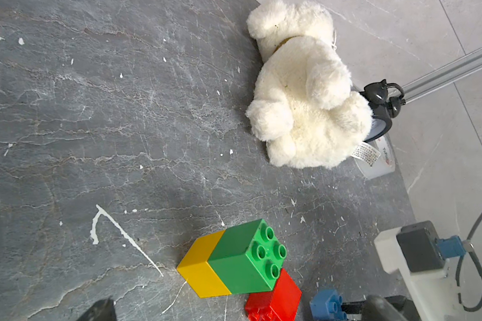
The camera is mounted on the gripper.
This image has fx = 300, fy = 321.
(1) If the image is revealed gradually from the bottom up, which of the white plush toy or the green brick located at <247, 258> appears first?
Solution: the green brick
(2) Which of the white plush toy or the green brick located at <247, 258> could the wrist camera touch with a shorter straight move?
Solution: the green brick
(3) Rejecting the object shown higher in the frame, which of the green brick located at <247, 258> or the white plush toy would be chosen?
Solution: the green brick
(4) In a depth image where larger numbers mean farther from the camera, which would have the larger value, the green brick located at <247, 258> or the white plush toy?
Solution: the white plush toy
